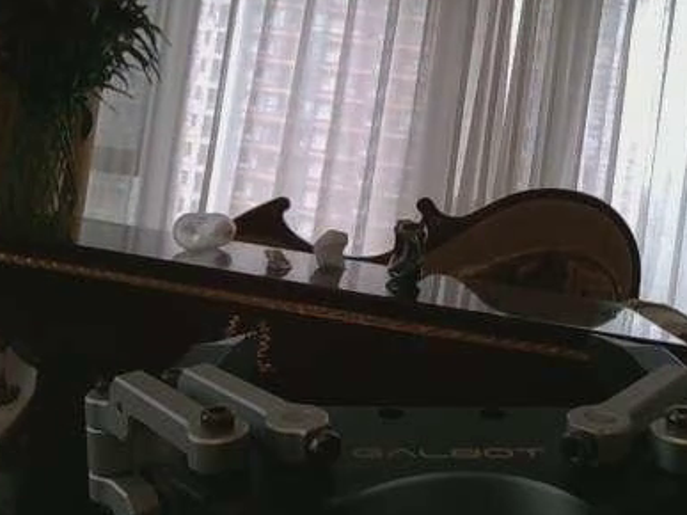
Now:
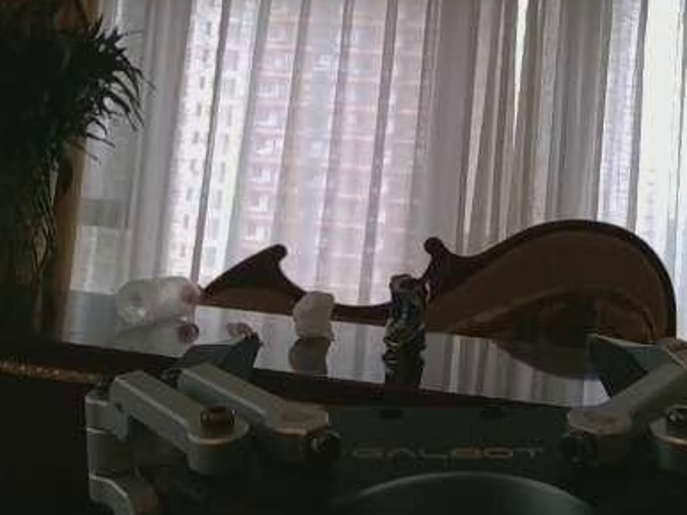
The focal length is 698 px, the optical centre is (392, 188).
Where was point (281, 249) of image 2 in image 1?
[284, 202]
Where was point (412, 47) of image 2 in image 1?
[414, 18]
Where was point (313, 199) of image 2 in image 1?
[314, 157]
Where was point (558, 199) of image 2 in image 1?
[542, 169]
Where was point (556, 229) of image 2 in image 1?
[538, 197]
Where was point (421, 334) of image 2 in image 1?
[418, 269]
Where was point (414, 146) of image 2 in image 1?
[410, 112]
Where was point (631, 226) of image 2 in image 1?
[607, 198]
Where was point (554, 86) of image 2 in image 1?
[545, 63]
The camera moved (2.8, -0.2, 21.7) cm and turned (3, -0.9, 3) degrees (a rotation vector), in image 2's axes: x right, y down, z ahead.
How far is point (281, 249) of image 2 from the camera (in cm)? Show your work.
In image 1: (284, 202)
Lens distortion: small
Corrected for the turn = (284, 202) rotated by (-3, 0.9, -3) degrees = (297, 244)
Disparity in x = 297 − 281 = 16 px
Pixels from centre = 297 − 392 = -95 px
Depth = (focal length × move right − pixels from centre × move ahead) ÷ disparity = (698 × 2.8 − (-95) × 21.7) ÷ 16 = (1954.4 − (-2061.5)) ÷ 16 = 4015.9 ÷ 16 = 251.0 cm
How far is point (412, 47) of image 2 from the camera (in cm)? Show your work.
In image 1: (414, 18)
Lens distortion: small
Corrected for the turn = (414, 18) rotated by (-3, 0.9, -3) degrees = (417, 55)
Disparity in y = 55 − 47 = 8 px, too small to triangulate
Depth by eye ≈ 306.6 cm
